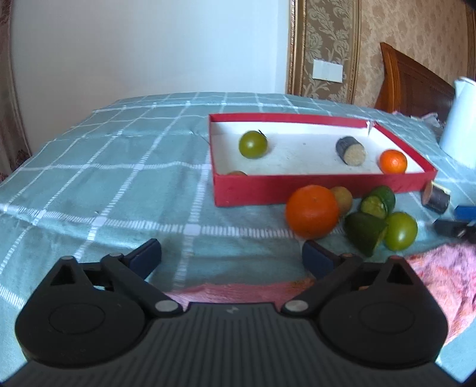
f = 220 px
1. If two balls were rolled at equal speed straight from the camera, one to the small orange at pixel [311, 212] and one to the green tomato at pixel [253, 143], which object would be hit later, the green tomato at pixel [253, 143] or the small orange at pixel [311, 212]?
A. the small orange B. the green tomato
B.
2. If the green tomato at pixel [253, 143] were moved to exactly where the small orange at pixel [311, 212] is, would it look bigger in the photo?
A. yes B. no
A.
3. Turning the picture 90 degrees clockwise into portrait, which half would hold the small orange at pixel [311, 212], the top or bottom?
A. top B. bottom
B.
